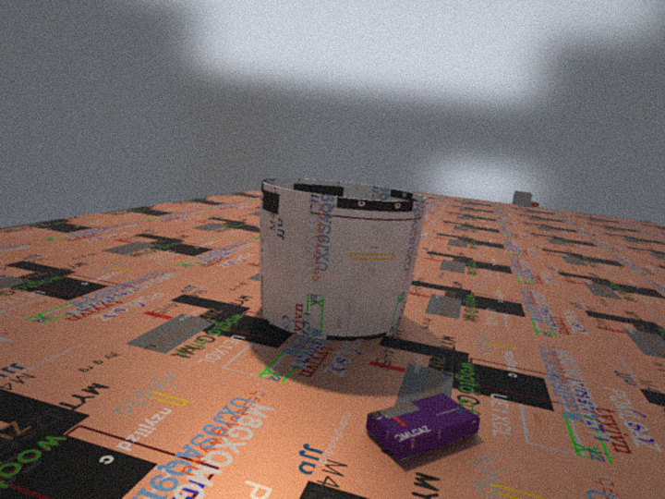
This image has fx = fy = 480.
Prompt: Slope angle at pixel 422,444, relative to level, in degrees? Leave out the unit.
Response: 90

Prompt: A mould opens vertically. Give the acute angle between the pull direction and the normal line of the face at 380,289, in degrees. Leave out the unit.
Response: 85

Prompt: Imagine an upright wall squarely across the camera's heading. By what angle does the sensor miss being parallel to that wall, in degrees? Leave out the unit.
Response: 13

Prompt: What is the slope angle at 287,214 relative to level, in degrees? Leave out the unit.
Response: 89

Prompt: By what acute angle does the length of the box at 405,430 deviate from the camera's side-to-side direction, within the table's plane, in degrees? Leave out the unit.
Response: 32

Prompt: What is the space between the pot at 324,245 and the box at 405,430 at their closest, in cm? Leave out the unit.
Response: 9.2

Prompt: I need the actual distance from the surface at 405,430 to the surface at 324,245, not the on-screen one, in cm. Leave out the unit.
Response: 13.9

